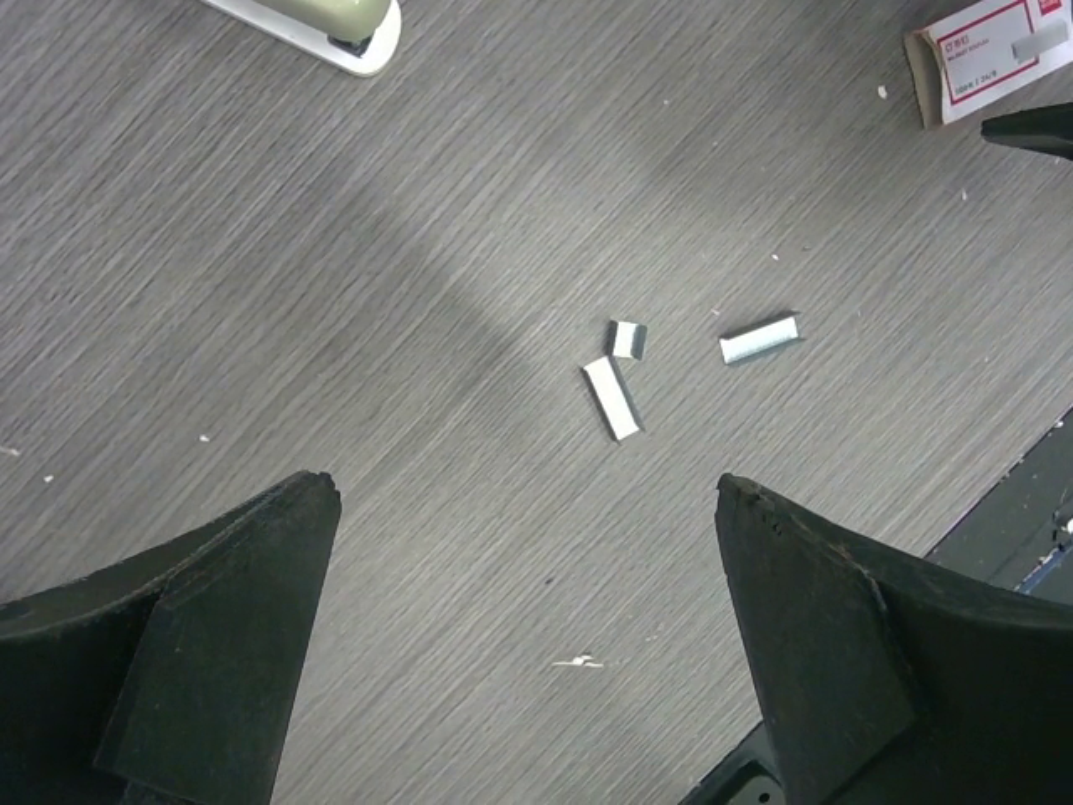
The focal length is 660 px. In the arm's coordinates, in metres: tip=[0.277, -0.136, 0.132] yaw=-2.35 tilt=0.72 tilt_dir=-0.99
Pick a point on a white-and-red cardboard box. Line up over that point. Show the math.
White-and-red cardboard box: at (996, 46)
Going straight down, the gripper lands at: (472, 399)
Error right in the picture ≈ 0.214 m
Error up in the picture ≈ 0.142 m
Picture right, in the arm's axes = (cos(yaw), sin(yaw)) = (cos(-2.35), sin(-2.35)) = (-0.703, -0.711)
Picture up, in the arm's axes = (-sin(yaw), cos(yaw)) = (0.711, -0.703)
Move = error right · picture right + error up · picture up = 0.214 · (-0.703, -0.711) + 0.142 · (0.711, -0.703) = (-0.049, -0.252) m
Goal = tip + move = (0.277, -0.136) + (-0.049, -0.252) = (0.228, -0.388) m
Distance to move = √((-0.049)² + (-0.252)²) = 0.257 m
Lined up to begin with (within 0.02 m)? 0.257 ≥ 0.02, so no
